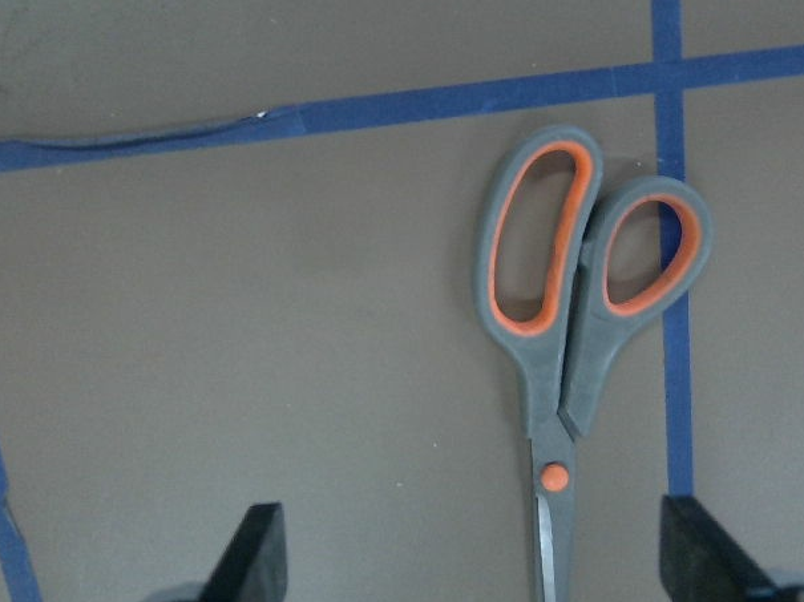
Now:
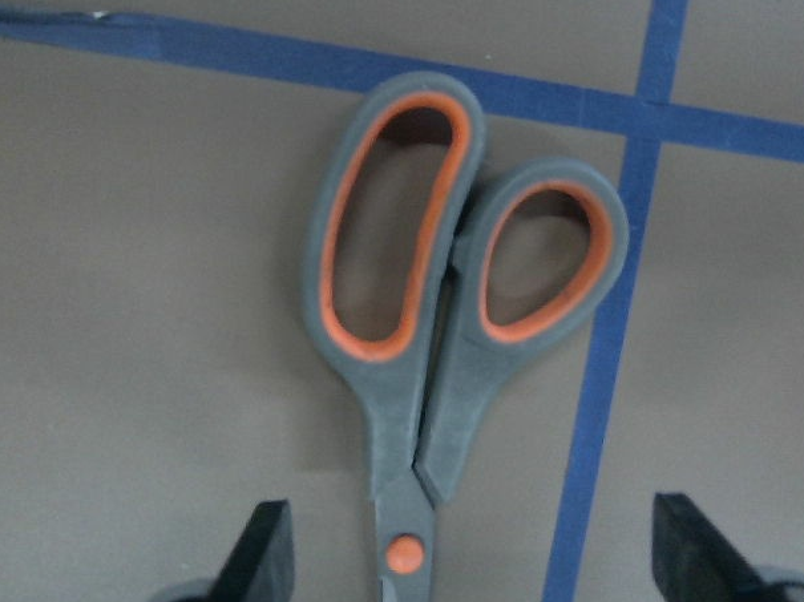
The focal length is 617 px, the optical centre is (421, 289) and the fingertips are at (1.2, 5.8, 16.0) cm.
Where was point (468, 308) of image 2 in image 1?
[595, 294]
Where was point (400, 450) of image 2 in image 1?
[549, 399]
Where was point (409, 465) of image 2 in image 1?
[555, 411]
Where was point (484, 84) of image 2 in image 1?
[536, 86]
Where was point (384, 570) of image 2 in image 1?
[539, 490]
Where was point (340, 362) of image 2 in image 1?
[504, 339]
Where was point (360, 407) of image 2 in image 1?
[519, 370]
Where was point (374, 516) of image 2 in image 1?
[530, 449]
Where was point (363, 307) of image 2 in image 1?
[516, 296]
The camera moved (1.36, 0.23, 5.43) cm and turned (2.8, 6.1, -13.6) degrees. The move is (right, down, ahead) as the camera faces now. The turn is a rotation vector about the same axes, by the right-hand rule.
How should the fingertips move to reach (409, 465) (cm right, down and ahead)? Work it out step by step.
Same point in image 1: (555, 411)
Lens distortion: small
Corrected for the turn = (555, 411) rotated by (-2.8, -6.1, 13.6) degrees = (454, 461)
Parallax in x = 454 - 409 = 45 px
Pixels from centre = 454 - 421 = 33 px
Depth = (focal length * move right - pixels from centre * move ahead) / parallax = (617 * 1.36 - 33 * 5.43) / 45 = (839.12 - 179.19) / 45 = 659.93 / 45 = 14.7 cm
Right of the camera = (x - centre x) * depth / focal length = (409 - 421) * 14.7 / 617 = -0.3 cm
Down from the camera = (y - centre y) * depth / focal length = (465 - 289) * 14.7 / 617 = 4.2 cm
From the fingertips = (right, down, depth) - fingertips = (-0.3, 4.2, 14.7) - (1.2, 5.8, 16.0) = (-1.5, -1.6, -1.3) cm
Would the fingertips close on that exact spot? maybe
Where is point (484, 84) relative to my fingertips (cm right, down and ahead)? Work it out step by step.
Same point in image 1: (536, 86)
Lens distortion: small
Corrected for the turn = (536, 86) rotated by (-2.8, -6.1, 13.6) degrees = (508, 146)
Parallax in y = 146 - 84 = 62 px
Pixels from centre = 146 - 289 = -143 px
Depth = (focal length * move down - pixels from centre * move ahead) / parallax = (617 * 0.23 - (-143) * 5.43) / 62 = (141.91 - (-776.49)) / 62 = 918.4 / 62 = 14.8 cm
Right of the camera = (x - centre x) * depth / focal length = (484 - 421) * 14.8 / 617 = 1.5 cm
Down from the camera = (y - centre y) * depth / focal length = (84 - 289) * 14.8 / 617 = -4.9 cm
From the fingertips = (right, down, depth) - fingertips = (1.5, -4.9, 14.8) - (1.2, 5.8, 16.0) = (0.3, -10.7, -1.2) cm
Would the fingertips close on that exact spot? no
